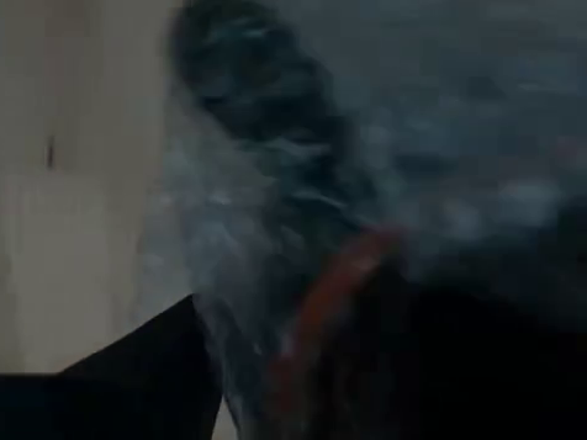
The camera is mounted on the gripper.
**Camera-to-surface at x=143, y=367 range in mm? Just the number.**
56

**Depth estimate for the surface at x=64, y=346, please. I need it in mm. Just the number.**
158

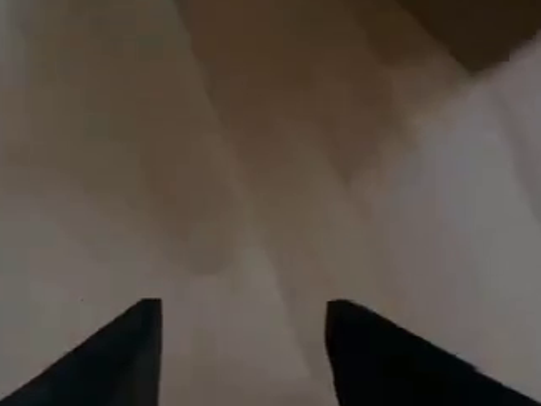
**Camera-to-surface at x=402, y=9 range in mm? Just the number.**
286

**Depth estimate for the surface at x=60, y=300, please. I need it in mm. Just the number.**
204

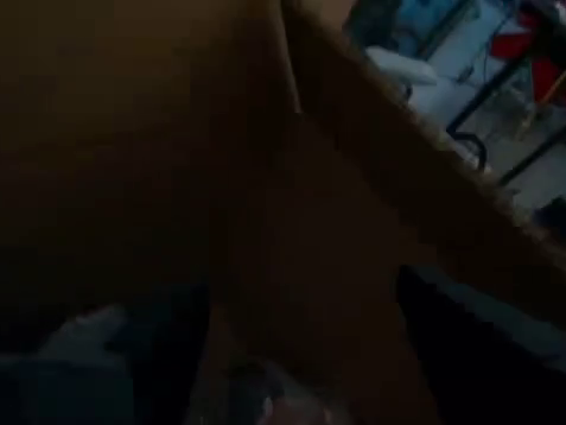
**Camera-to-surface at x=458, y=90 range in mm? Just the number.**
2311

**Depth estimate for the surface at x=515, y=116, please. I need it in mm. Just the number.**
2106

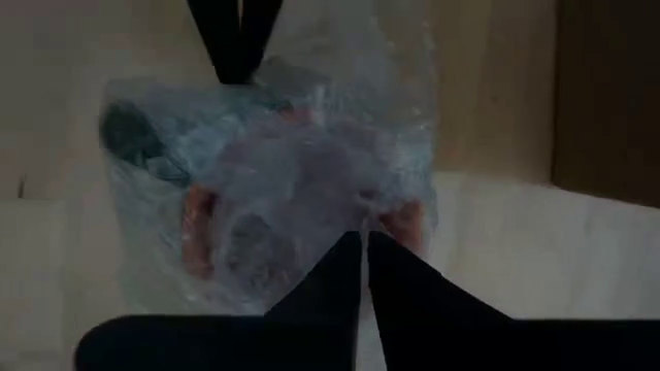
**Camera-to-surface at x=506, y=79 range in mm? Just the number.**
255

**Depth estimate for the surface at x=596, y=92, please. I need it in mm. Just the number.**
221

